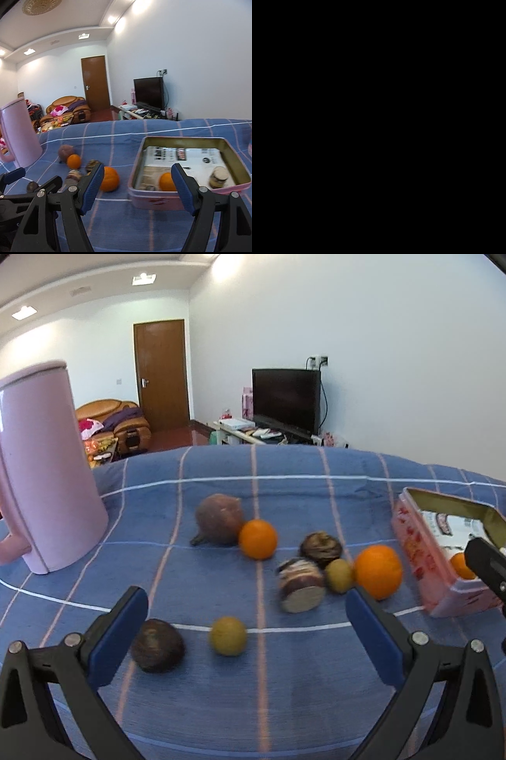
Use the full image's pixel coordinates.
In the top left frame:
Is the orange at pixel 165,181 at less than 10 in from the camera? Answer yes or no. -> yes
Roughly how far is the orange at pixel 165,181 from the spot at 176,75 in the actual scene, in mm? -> approx. 1477 mm
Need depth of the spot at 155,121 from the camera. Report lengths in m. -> approx. 0.324 m
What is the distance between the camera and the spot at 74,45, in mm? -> approx. 3372 mm
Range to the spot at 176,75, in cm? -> approx. 131.8 cm
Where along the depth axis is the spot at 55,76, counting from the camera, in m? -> approx. 3.445 m
